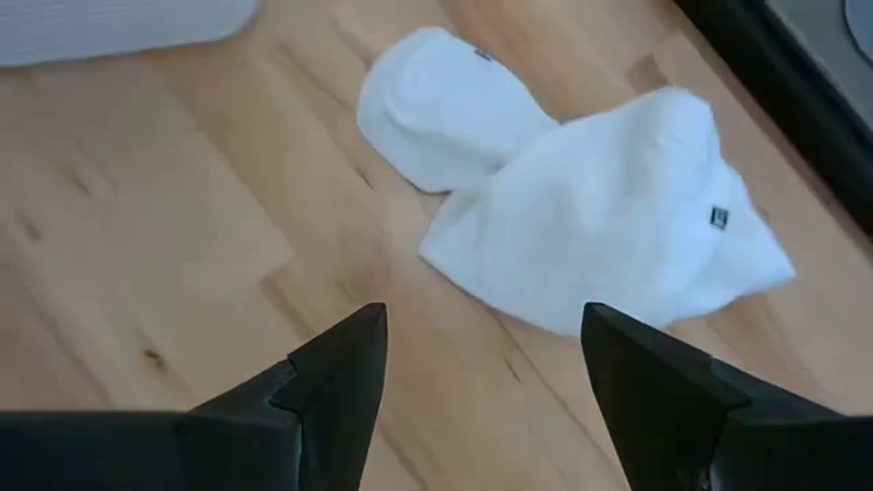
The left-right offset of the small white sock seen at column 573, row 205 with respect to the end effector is 1.7 in to the right.
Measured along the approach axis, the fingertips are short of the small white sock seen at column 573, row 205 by 3.0 in.
